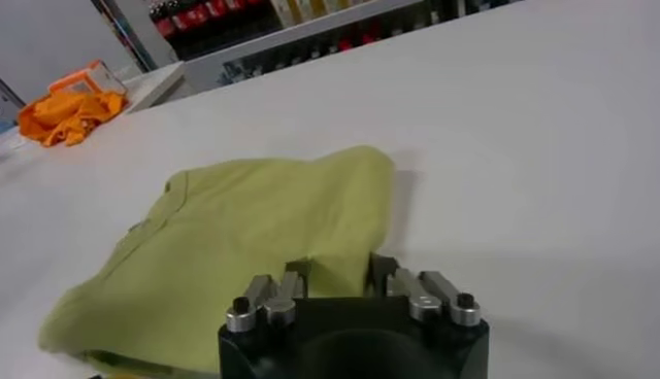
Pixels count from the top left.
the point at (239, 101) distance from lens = 537 mm
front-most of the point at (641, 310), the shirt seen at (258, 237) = the point at (641, 310)
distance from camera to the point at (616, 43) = 316 mm
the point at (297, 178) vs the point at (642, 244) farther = the point at (297, 178)
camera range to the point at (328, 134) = 380 mm
